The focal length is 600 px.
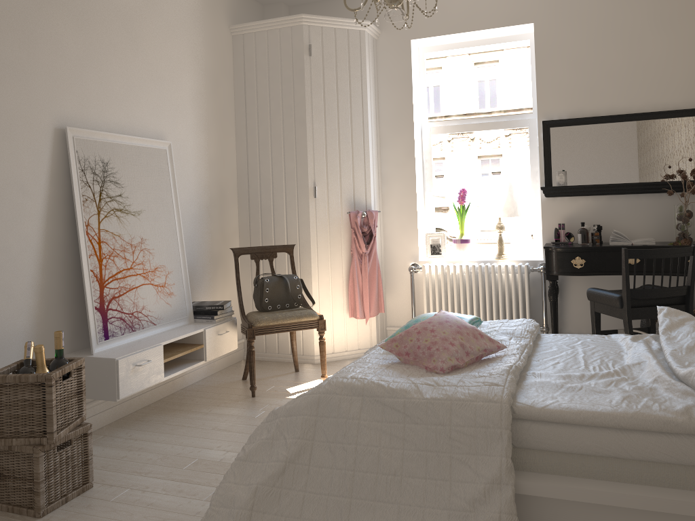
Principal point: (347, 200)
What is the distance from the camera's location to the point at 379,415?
6.75 feet

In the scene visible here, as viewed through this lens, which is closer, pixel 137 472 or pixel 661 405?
pixel 661 405

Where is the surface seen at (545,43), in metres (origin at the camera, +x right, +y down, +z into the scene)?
(1.48, -1.17, 4.47)

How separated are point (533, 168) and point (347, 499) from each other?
3371mm

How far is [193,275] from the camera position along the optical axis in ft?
13.4

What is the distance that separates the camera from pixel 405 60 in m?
4.85

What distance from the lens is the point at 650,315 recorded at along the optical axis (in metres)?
3.39

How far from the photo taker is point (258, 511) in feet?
6.47

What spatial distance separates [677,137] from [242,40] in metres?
3.24

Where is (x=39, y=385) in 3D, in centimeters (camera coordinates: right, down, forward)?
(-119, 72, 231)

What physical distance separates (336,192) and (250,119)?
88cm

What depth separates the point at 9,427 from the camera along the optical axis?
7.63 feet

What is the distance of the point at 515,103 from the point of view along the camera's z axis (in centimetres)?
482

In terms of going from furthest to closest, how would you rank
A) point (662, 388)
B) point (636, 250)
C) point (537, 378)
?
point (636, 250) → point (537, 378) → point (662, 388)

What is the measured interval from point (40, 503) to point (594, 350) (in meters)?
2.31

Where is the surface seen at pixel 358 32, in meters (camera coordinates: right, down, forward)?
(0.09, -1.30, 4.65)

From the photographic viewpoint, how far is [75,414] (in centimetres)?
250

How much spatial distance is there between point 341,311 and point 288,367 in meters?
0.56

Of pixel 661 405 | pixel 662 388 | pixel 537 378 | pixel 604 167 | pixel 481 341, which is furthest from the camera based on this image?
pixel 604 167

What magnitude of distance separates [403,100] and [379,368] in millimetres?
2937

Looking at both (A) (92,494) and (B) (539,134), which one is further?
(B) (539,134)

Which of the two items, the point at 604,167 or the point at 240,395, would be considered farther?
the point at 604,167

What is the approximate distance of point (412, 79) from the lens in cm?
485
